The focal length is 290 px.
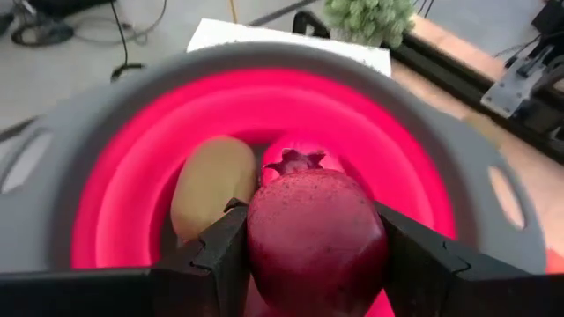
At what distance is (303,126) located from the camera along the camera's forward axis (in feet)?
0.627

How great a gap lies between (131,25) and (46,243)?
2.120 m

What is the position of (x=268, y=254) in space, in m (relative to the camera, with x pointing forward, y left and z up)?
(0.080, 0.004, -0.026)

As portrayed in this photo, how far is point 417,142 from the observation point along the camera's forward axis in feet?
0.537

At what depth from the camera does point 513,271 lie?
0.192 ft

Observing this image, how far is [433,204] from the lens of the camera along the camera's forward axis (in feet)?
0.501

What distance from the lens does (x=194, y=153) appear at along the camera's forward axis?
6.61 inches

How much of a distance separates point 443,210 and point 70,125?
189 mm

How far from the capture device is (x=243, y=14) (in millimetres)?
2017

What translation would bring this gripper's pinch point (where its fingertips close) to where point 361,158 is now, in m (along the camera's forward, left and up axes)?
(0.075, -0.040, 0.021)

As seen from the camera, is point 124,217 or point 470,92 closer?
point 124,217

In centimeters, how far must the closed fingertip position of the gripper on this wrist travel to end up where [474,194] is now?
8.3

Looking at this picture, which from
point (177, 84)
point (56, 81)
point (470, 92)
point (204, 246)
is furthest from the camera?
point (56, 81)

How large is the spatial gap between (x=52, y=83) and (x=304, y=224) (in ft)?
6.322

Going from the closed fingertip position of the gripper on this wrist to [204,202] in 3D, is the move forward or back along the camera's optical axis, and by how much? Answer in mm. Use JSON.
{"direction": "forward", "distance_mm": 40}

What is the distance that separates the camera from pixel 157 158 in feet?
0.534

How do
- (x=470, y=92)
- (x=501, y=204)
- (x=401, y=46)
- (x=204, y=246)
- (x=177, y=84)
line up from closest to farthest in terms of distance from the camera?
(x=204, y=246), (x=501, y=204), (x=177, y=84), (x=470, y=92), (x=401, y=46)

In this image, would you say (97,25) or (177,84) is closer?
(177,84)

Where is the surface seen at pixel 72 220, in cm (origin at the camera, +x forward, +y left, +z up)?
(12.4, 9.3, -2.6)

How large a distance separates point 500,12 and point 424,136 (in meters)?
3.030

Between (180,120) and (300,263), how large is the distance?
0.124 m

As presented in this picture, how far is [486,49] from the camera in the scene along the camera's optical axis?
6.701 feet

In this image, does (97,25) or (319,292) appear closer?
(319,292)

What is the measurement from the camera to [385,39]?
46.5 centimetres

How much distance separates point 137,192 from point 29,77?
75.30 inches

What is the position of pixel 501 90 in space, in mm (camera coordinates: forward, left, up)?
(489, -377, 123)

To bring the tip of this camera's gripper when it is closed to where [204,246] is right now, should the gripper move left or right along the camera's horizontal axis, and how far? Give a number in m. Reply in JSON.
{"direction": "left", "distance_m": 0.030}
